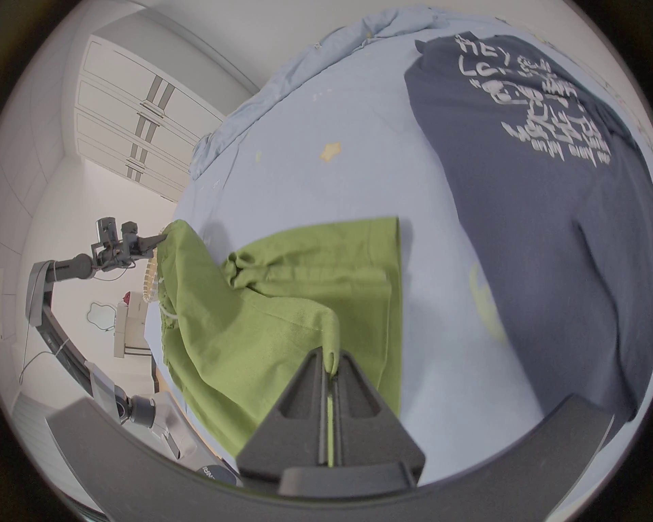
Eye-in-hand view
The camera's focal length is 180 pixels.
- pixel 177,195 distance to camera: 66.4 inches
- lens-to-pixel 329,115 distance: 9.6 inches
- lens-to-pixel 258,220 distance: 9.6 inches
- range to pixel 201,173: 30.0 inches
